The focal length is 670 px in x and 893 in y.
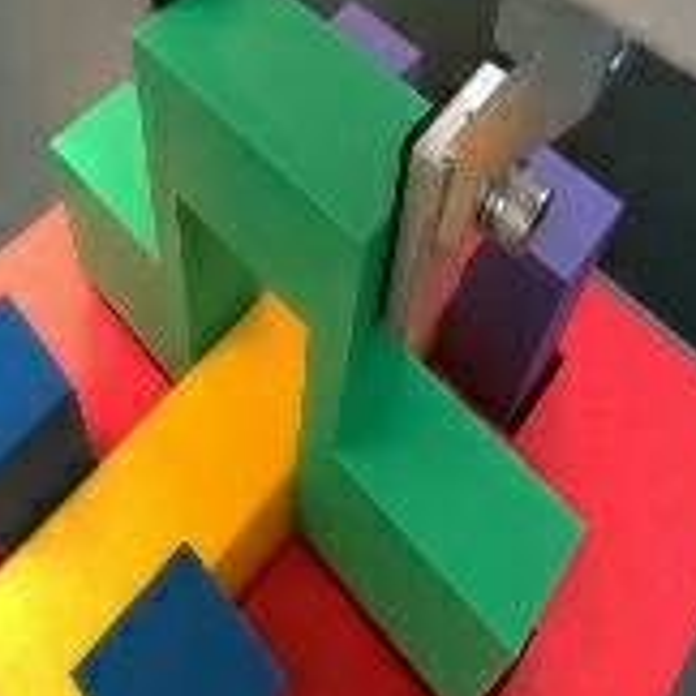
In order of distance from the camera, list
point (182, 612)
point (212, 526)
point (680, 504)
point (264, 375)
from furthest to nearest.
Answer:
point (680, 504)
point (264, 375)
point (212, 526)
point (182, 612)

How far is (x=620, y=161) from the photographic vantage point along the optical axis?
0.306 m

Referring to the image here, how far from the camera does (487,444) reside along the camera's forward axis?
0.168 meters

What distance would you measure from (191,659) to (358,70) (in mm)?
94

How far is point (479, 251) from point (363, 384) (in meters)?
0.061

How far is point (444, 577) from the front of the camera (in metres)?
0.152

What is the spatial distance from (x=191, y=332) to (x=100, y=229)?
0.040 m

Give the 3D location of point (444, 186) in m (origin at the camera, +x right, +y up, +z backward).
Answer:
(0.015, 0.019, -0.109)

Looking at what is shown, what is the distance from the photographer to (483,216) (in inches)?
4.60

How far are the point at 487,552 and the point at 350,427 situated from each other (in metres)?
0.037

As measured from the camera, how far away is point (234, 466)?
176mm

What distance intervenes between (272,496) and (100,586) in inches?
1.83

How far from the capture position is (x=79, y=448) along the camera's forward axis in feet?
0.542

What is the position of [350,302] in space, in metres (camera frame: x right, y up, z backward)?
(0.000, 0.006, -0.127)

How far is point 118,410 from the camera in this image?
0.690ft

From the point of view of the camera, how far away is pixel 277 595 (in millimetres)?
192

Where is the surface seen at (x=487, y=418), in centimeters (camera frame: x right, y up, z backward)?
(4.5, -1.7, -22.7)

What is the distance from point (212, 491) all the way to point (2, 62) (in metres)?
0.284

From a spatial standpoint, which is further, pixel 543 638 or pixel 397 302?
pixel 543 638

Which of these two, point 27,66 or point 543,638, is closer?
point 543,638

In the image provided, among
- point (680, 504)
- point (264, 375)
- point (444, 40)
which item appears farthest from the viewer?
point (444, 40)

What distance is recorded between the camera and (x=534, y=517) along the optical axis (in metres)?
0.161

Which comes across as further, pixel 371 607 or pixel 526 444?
pixel 526 444
